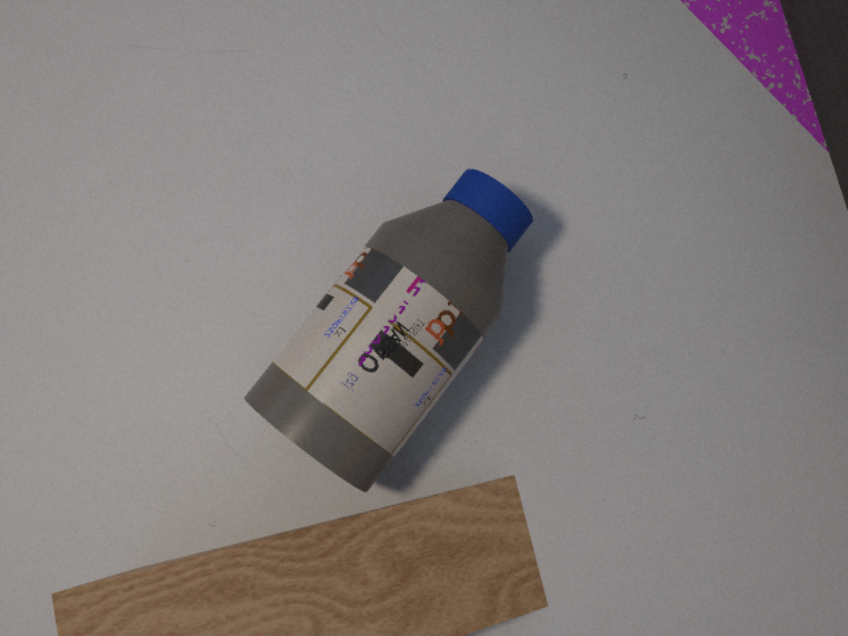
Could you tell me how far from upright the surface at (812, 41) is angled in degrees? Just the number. 0
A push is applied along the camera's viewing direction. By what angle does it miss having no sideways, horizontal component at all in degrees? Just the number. 10
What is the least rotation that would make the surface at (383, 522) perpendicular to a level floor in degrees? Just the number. 65
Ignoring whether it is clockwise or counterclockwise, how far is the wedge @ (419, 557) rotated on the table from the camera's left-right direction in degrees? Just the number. 14
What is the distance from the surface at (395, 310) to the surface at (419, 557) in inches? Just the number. 3.4
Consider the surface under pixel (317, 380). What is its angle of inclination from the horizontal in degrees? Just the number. 13
